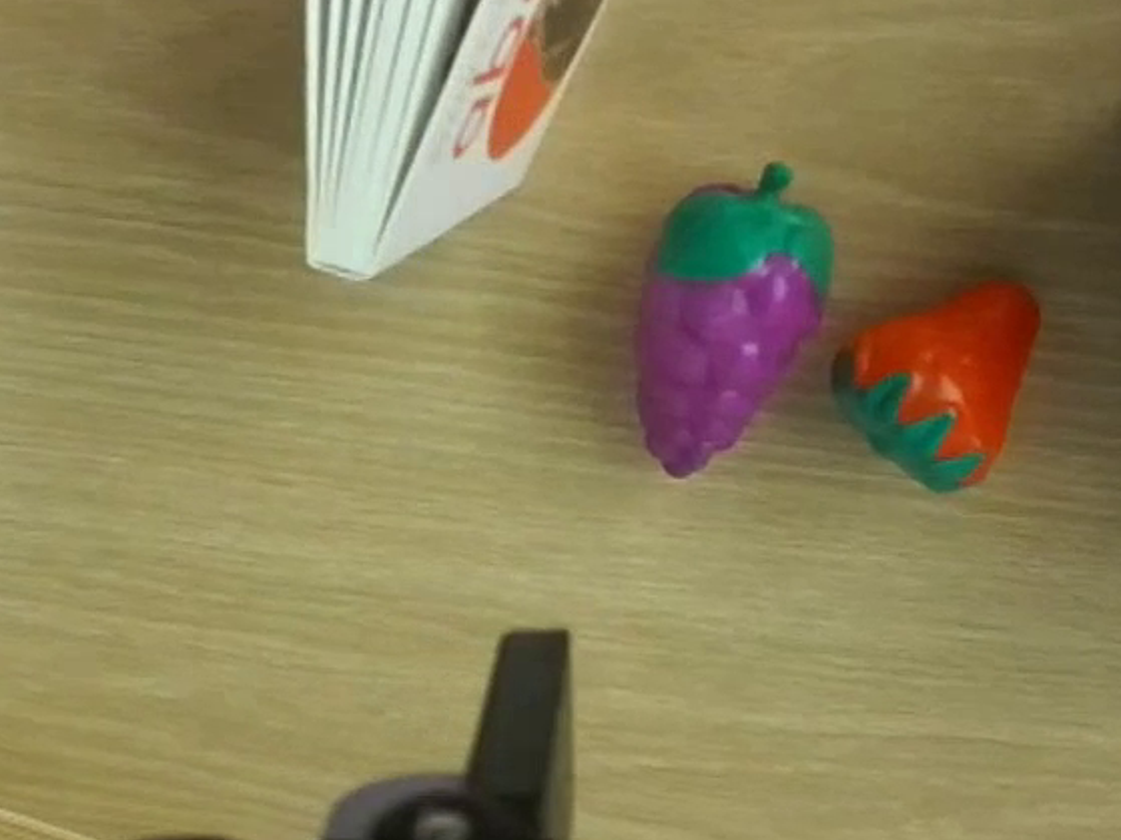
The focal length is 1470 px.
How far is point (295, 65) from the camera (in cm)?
37.0
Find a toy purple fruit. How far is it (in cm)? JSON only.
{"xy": [736, 287], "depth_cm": 32.6}
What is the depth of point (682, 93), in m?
0.357
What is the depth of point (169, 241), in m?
0.397
